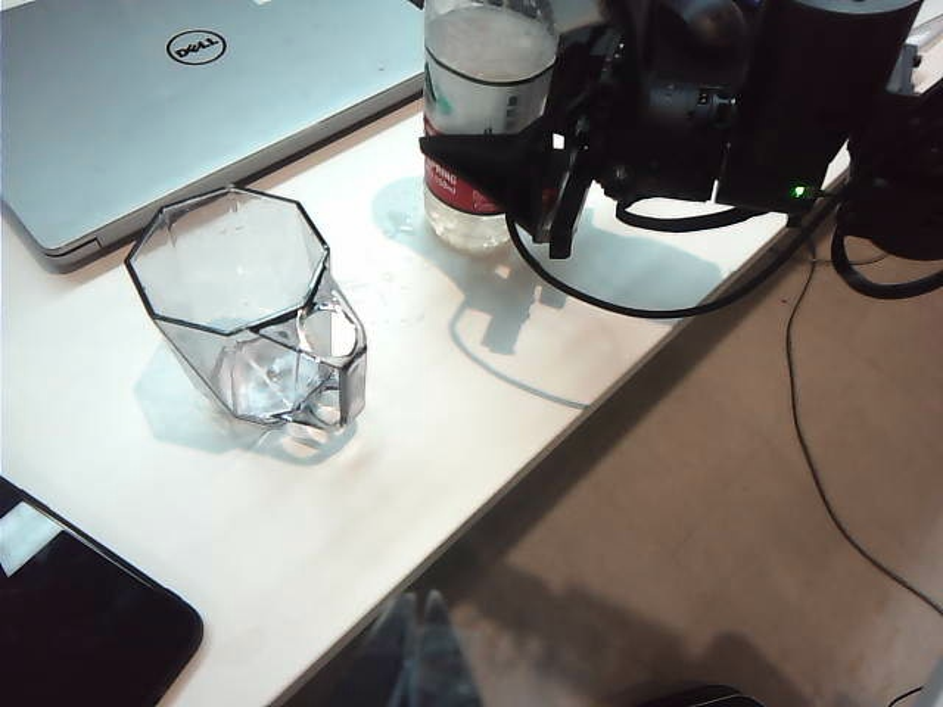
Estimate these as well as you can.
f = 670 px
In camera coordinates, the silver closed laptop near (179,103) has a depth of 44.5 centimetres.
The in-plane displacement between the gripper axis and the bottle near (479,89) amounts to 0.4 centimetres to the right and 3.3 centimetres up.
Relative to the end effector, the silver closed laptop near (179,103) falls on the left.
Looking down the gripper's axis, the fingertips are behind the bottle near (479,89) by 29.4 centimetres.
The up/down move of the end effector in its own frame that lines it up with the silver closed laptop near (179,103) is 0.9 centimetres up.
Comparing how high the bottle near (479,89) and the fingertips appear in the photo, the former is higher.
